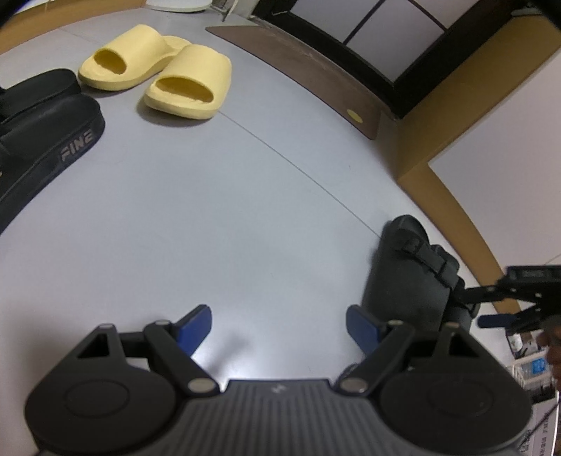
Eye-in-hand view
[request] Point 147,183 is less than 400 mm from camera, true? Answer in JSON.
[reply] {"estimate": true}
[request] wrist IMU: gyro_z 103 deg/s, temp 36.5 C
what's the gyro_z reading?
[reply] Gyro_z is reading 103 deg/s.
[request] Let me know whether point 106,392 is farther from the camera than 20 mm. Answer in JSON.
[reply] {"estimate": true}
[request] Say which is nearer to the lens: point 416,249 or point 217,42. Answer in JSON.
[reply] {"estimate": "point 416,249"}
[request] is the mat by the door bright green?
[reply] no, it's brown
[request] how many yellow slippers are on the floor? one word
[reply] Two
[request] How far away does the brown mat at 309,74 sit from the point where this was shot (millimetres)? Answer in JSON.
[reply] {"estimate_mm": 636}
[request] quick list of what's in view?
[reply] slippers, black shoes, a mat, floor, gripper
